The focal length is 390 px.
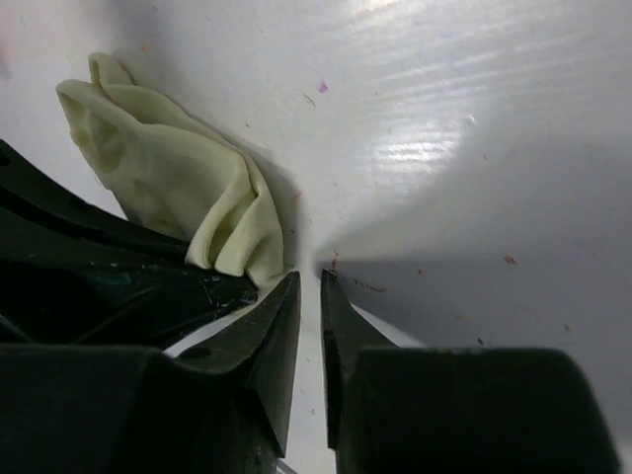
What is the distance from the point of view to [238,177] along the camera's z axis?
0.146m

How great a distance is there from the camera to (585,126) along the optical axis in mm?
72

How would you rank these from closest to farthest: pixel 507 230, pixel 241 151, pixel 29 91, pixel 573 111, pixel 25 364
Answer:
pixel 25 364 < pixel 573 111 < pixel 507 230 < pixel 241 151 < pixel 29 91

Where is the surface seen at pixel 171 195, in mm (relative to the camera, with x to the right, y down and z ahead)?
(-67, -18, 170)

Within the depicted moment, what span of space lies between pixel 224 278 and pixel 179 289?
0.063 ft

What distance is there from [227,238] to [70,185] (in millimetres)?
287

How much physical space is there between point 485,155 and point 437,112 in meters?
0.015

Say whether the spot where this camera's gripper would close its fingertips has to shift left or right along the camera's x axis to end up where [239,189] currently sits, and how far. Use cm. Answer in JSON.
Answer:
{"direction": "left", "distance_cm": 2.6}

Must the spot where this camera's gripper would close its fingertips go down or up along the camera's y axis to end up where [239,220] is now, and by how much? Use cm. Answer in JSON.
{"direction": "up", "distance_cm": 2.4}

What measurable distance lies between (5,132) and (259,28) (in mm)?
490

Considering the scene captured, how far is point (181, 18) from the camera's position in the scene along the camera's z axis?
13.5 cm

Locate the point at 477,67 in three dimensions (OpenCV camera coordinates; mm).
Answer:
(32, -34, 79)

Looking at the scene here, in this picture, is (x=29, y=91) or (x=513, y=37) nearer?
(x=513, y=37)

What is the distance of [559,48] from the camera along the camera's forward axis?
69mm

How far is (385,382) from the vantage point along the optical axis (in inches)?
1.40

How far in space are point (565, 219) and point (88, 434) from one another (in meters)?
0.089

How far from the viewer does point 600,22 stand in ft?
0.208

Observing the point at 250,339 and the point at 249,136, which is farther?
the point at 249,136

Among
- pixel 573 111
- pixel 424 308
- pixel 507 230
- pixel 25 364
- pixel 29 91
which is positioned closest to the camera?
pixel 25 364

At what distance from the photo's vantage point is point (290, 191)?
5.55 inches

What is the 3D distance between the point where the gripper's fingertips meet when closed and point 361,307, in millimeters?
22

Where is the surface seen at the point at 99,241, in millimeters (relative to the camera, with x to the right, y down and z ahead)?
(-89, 3, 152)

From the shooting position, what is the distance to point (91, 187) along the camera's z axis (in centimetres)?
31.4

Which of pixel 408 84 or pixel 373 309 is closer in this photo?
pixel 408 84

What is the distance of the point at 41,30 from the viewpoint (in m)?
0.224

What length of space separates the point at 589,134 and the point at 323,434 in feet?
0.724

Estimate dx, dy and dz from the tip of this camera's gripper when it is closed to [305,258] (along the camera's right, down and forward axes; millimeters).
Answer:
(-2, -9, 6)
